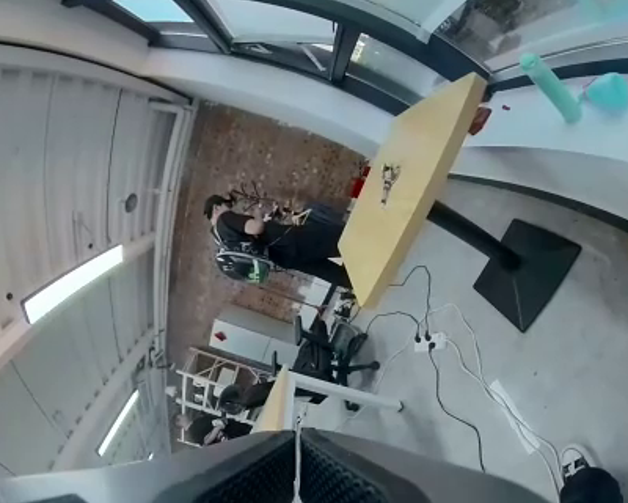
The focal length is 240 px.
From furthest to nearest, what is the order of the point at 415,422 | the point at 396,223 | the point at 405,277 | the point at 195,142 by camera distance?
the point at 195,142, the point at 405,277, the point at 415,422, the point at 396,223

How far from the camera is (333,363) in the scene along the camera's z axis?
190.4 cm

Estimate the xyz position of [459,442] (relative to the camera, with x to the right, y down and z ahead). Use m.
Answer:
(0.666, 0.789, 0.736)

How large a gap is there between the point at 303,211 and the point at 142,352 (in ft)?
12.239

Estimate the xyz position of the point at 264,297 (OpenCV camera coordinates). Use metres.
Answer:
(-0.794, 0.726, 3.699)

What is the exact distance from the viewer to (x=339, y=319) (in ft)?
8.268

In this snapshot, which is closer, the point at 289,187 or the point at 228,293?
the point at 289,187

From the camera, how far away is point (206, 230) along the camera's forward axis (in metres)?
3.339

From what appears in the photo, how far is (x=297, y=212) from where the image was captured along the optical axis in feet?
9.932

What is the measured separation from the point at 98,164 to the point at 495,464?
11.766 ft

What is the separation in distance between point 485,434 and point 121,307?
4192 millimetres

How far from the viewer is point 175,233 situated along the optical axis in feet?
10.937

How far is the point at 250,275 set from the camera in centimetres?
188.4

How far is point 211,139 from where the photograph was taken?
9.800ft

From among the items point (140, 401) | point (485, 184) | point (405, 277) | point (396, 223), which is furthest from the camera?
point (140, 401)

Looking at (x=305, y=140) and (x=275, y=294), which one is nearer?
(x=305, y=140)

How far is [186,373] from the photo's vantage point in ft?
11.314

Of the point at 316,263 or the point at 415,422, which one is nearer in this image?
the point at 415,422

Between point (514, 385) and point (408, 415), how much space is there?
643mm

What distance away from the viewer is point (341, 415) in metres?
1.715

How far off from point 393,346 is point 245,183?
2.700m

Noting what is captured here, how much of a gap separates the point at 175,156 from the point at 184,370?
139.96 inches

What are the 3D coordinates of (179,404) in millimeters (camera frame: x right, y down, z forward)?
(-2802, 3036, 3766)
